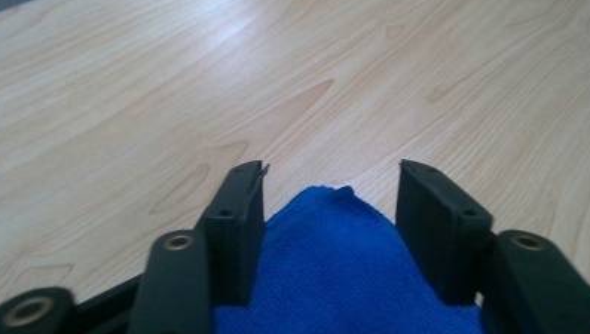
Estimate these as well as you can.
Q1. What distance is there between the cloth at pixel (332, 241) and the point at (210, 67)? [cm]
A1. 13.4 centimeters

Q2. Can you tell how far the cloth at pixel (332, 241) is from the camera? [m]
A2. Roughly 0.150 meters.

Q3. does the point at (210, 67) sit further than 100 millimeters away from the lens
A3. yes

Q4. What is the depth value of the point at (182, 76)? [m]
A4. Roughly 0.200 meters.

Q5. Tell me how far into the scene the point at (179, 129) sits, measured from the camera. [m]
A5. Its depth is about 0.180 meters.

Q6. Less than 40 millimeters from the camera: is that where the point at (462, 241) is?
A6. no

